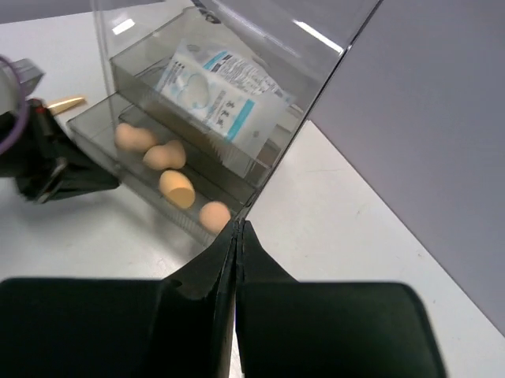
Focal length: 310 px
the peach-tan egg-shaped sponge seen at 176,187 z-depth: 0.384 m
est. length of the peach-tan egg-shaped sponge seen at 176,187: 0.054 m
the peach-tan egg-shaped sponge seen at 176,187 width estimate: 0.035 m
